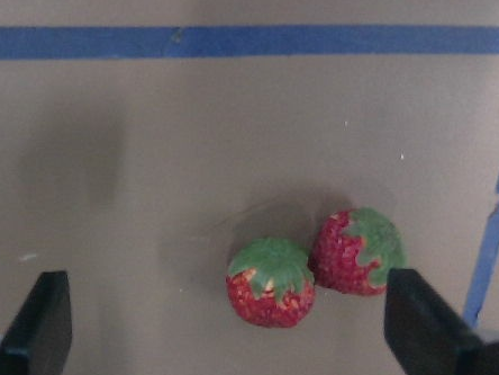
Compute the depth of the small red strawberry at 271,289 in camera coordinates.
175 mm.
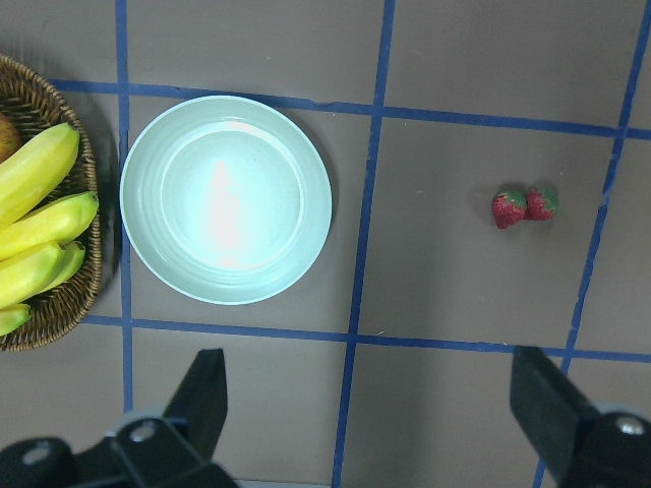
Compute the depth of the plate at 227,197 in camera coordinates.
462 mm.
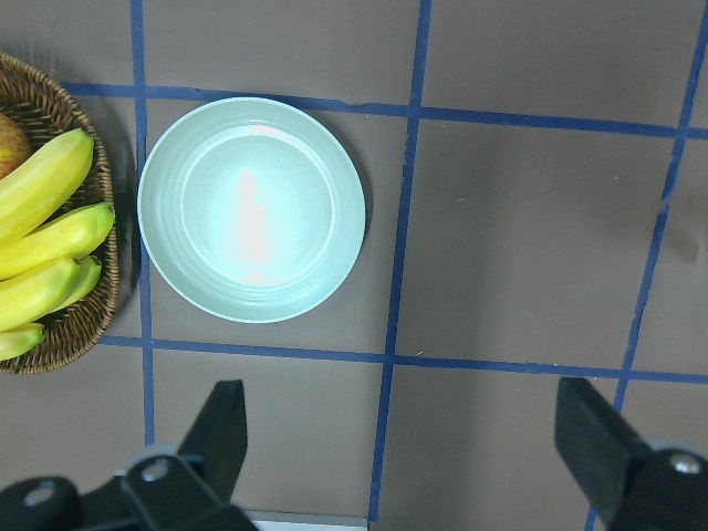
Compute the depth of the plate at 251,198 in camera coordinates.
464 mm.
